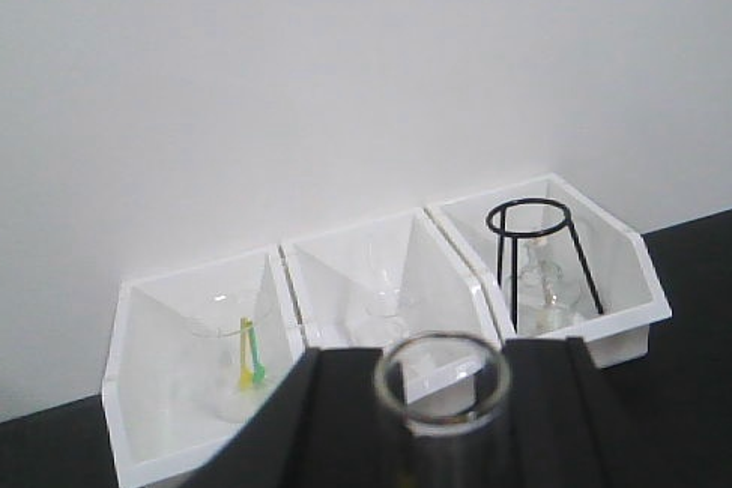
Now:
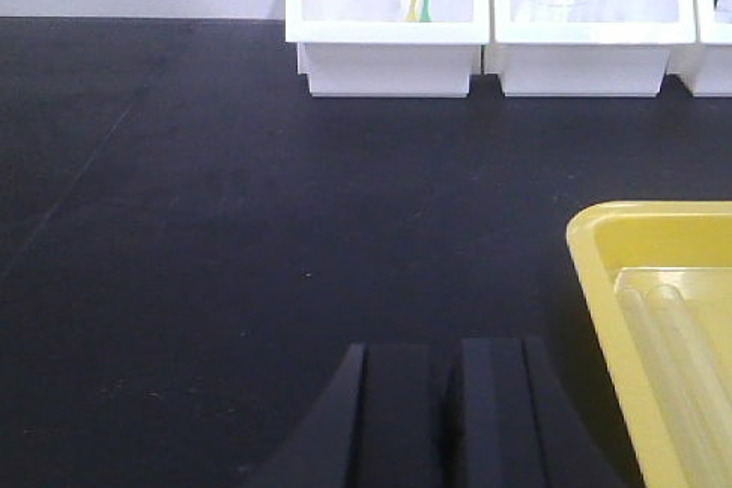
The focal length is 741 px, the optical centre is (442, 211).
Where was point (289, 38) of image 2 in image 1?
[123, 486]
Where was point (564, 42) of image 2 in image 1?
hidden
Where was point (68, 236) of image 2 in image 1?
out of view
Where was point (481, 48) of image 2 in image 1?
hidden
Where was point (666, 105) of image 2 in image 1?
hidden
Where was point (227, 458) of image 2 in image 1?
out of view
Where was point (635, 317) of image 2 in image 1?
out of view
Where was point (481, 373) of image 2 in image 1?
on the gripper
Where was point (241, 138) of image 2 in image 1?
out of view
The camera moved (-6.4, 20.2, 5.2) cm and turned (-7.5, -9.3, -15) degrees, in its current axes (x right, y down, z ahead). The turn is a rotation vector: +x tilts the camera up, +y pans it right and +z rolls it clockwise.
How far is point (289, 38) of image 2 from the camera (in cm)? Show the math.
In image 1: (123, 486)
Lens distortion: small
Without the rotation = (123, 486) rotated by (7.5, 9.3, 15) degrees = (222, 301)
Disparity in y = 301 − 38 = 263 px
Pixels from centre = 301 − 211 = 90 px
Depth = (focal length × move down − pixels from centre × move ahead) ÷ disparity = (741 × 20.2 − 90 × 5.2) ÷ 263 = (14968.2 − 468) ÷ 263 = 14500.2 ÷ 263 = 55.1 cm
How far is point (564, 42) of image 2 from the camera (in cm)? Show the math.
In image 1: hidden, so can't triangulate
Depth ≈ 56.6 cm
